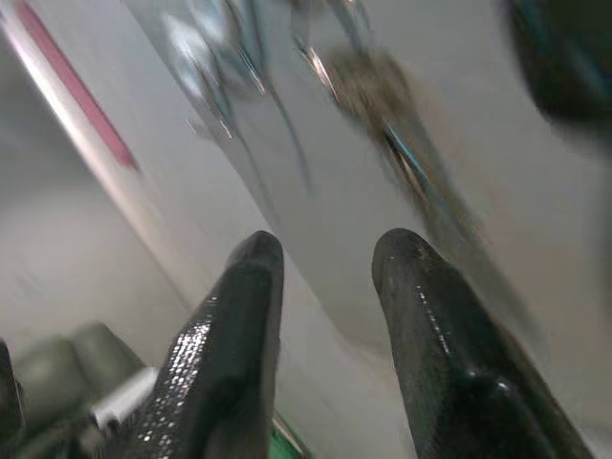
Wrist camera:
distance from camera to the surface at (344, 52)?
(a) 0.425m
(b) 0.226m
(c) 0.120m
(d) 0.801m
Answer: c
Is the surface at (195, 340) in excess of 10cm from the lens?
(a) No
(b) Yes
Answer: a
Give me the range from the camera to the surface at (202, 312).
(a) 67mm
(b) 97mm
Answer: a
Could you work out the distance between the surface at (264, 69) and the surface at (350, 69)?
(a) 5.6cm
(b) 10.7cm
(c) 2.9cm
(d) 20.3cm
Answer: a
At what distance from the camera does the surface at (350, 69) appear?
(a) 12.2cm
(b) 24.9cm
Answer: a
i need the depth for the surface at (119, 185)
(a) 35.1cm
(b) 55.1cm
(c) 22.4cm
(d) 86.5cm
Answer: d
